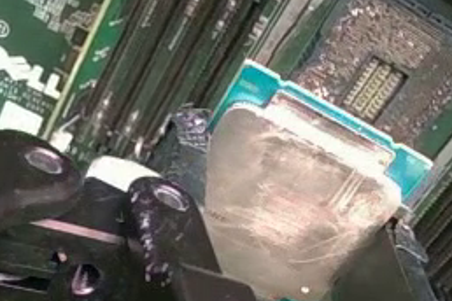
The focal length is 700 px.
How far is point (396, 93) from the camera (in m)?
0.222
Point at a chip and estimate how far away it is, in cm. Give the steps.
Location: (295, 189)
Endpoints: (207, 147), (364, 240)
Size in pixels = √((364 − 207)² + (240 − 147)²) = 182 px
True size ≈ 4.0 cm
Distance = focal length × true size / size in pixels = 700 × 4.0 / 182 = 15.4 cm
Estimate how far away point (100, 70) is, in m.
0.212
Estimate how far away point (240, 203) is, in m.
0.146
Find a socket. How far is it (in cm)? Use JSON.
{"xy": [391, 60], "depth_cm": 21.5}
